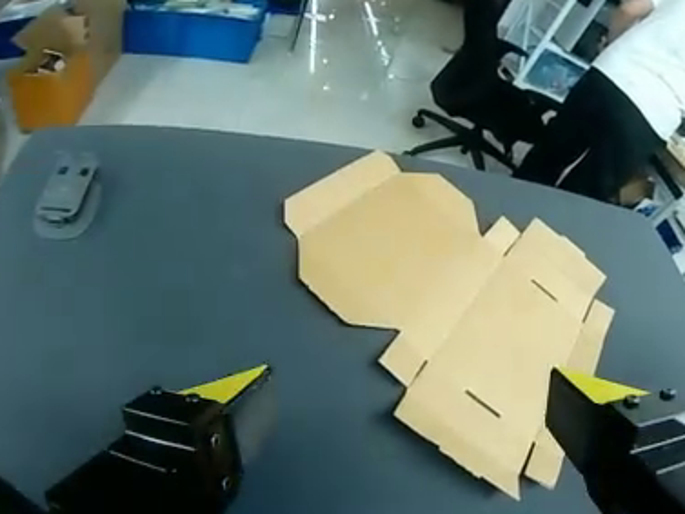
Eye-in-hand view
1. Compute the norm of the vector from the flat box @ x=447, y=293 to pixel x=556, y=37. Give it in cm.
295.1 centimeters
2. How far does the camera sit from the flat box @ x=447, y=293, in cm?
40.7 centimeters
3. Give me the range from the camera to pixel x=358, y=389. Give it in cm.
32.0 centimeters
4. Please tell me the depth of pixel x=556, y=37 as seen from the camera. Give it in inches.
89.1 inches
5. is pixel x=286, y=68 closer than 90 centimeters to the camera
no
